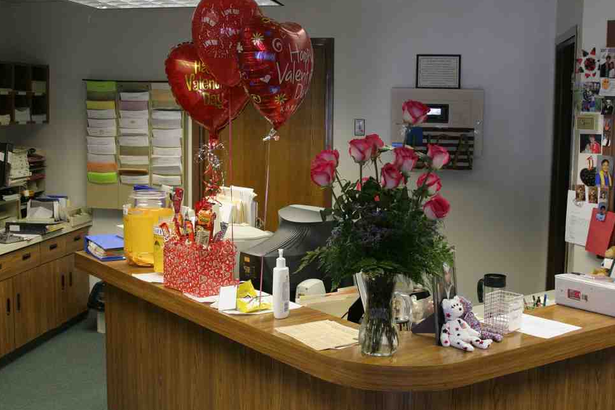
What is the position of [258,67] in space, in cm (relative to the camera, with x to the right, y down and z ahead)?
(-18, -51, 273)

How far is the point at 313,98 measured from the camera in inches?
227

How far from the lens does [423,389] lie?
7.20ft

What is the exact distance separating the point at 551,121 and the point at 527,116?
0.18 meters

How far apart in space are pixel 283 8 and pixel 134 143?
1608 mm

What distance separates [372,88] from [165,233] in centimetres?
283

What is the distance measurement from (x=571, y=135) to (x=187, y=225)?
2.99 m

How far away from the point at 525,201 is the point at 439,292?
349cm

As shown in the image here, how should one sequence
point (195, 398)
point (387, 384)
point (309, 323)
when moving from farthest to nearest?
1. point (195, 398)
2. point (309, 323)
3. point (387, 384)

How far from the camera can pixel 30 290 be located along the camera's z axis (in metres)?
5.17

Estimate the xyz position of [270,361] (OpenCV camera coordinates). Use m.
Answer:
(-0.14, 0.58, 2.73)

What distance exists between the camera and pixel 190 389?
3.23 metres

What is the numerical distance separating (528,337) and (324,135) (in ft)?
11.5

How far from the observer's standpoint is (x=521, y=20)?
549cm

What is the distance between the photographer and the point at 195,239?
10.3 ft

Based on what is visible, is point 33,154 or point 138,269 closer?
point 138,269

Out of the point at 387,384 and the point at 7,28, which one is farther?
the point at 7,28

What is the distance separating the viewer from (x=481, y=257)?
5.74 meters

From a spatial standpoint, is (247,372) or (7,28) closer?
(247,372)

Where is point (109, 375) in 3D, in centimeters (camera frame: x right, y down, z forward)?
(-104, 90, 389)

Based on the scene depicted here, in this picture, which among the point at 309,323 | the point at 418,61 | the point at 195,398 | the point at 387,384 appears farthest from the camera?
the point at 418,61

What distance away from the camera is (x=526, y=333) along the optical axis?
2537 millimetres

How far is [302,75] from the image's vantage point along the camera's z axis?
9.49ft
